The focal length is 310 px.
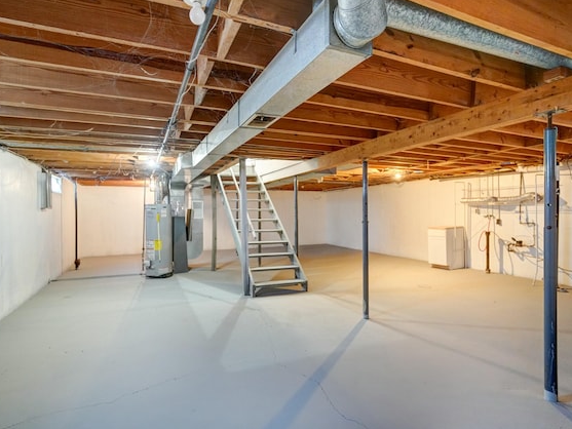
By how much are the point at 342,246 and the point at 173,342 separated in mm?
7929

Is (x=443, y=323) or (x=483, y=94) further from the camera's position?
(x=443, y=323)

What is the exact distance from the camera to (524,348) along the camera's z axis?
8.99 feet

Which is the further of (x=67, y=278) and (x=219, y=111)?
(x=67, y=278)

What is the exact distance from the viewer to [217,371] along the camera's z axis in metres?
2.35

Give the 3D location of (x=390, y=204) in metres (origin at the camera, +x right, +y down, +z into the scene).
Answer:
(2.86, -0.27, 8.65)

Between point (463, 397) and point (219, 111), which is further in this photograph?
point (219, 111)

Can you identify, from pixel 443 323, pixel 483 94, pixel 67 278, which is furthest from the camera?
pixel 67 278

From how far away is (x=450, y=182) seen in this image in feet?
23.2

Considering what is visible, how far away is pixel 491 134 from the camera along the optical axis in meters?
3.52

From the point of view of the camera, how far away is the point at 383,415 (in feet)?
6.09

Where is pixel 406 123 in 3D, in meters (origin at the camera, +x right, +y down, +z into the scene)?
(1.15, -0.87, 3.02)

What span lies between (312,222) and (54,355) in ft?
29.5

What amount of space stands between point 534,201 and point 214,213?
19.0ft

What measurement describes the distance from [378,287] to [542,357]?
7.90ft

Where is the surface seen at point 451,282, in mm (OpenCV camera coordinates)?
(2731, 1129, 5253)

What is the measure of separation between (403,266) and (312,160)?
11.4 feet

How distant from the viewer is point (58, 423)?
1.75m

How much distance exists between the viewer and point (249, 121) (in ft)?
6.69

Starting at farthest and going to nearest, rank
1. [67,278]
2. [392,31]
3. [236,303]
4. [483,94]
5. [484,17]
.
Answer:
[67,278]
[236,303]
[483,94]
[392,31]
[484,17]

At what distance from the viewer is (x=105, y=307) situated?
3.87 metres

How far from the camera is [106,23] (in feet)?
4.63

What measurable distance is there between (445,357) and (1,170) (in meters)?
4.86
